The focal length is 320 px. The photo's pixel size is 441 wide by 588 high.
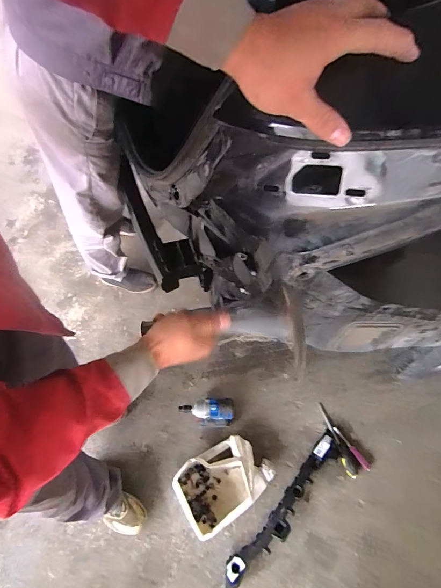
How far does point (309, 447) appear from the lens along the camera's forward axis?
112.7 centimetres

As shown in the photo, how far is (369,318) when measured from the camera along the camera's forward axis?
60.2 centimetres

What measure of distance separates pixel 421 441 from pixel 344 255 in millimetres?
1058

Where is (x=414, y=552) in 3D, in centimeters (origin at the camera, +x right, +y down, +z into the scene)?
(59.5, 79.9, 97.9)

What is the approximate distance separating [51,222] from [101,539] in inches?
52.53

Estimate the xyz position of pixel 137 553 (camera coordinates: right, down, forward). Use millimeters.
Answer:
(-264, 821, 950)

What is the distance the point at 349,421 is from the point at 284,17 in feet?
3.886

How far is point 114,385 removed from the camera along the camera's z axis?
1.253ft

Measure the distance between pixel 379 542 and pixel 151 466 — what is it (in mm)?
765

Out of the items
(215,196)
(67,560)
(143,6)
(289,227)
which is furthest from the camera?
(67,560)

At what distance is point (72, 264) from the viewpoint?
1.438m

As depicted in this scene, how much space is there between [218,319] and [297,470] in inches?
35.00

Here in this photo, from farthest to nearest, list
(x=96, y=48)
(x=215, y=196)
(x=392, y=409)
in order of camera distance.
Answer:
(x=392, y=409), (x=96, y=48), (x=215, y=196)

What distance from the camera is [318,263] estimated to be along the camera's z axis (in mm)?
438

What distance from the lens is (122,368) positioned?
39.3 centimetres

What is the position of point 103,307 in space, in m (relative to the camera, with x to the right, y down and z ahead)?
(-0.502, 0.063, 1.354)

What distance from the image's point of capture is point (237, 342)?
129.2 cm

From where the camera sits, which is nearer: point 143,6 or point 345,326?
point 143,6

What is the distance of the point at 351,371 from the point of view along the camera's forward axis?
4.084ft

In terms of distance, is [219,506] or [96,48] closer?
[96,48]

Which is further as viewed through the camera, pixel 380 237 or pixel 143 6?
pixel 380 237

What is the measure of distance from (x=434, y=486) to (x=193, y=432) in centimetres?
81.3

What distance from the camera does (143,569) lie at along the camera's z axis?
3.054ft
